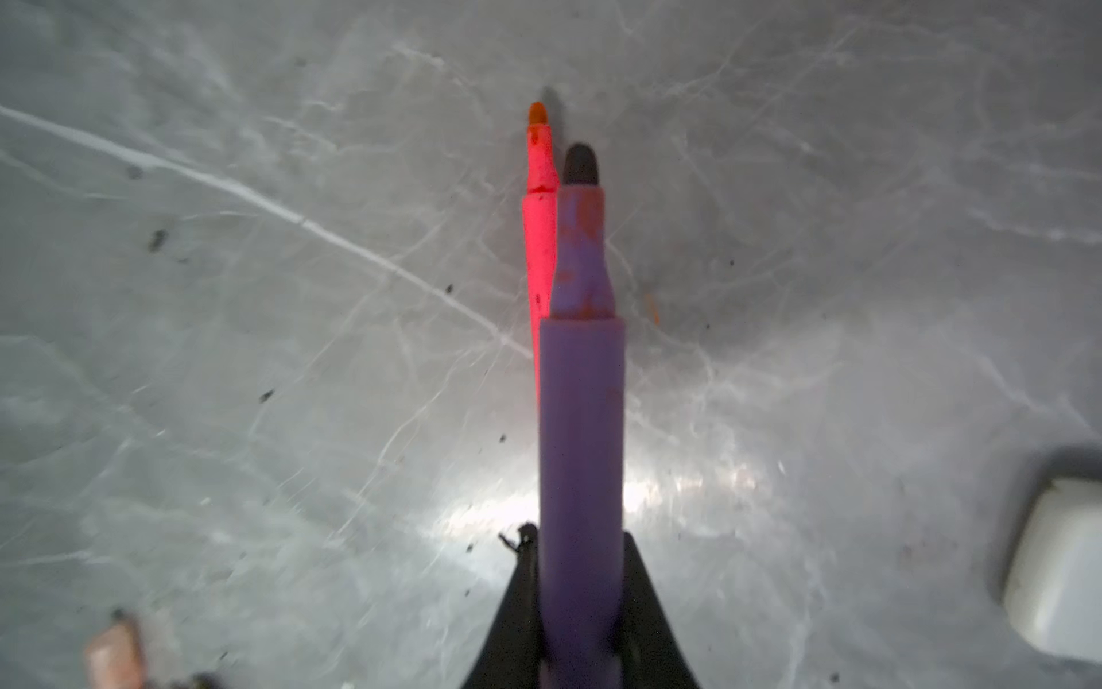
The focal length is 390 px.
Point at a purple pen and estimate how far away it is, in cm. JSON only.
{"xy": [583, 575], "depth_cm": 6.3}
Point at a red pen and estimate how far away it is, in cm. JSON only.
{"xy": [537, 206], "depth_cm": 12.1}
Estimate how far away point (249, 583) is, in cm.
18.7
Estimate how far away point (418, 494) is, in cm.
16.5
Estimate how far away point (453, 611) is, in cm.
17.4
